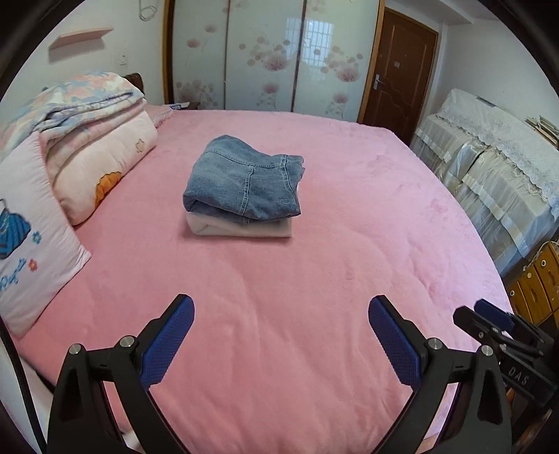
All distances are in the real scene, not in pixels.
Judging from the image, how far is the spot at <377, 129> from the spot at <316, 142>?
distance from the spot at <377, 129> to the spot at <316, 142> is roughly 73.5 centimetres
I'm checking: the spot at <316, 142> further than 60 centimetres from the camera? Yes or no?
yes
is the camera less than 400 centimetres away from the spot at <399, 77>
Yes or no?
yes
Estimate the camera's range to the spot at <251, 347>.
The depth of the spot at <251, 347> is 36.5 centimetres.
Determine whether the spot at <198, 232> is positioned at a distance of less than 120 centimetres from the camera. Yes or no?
yes
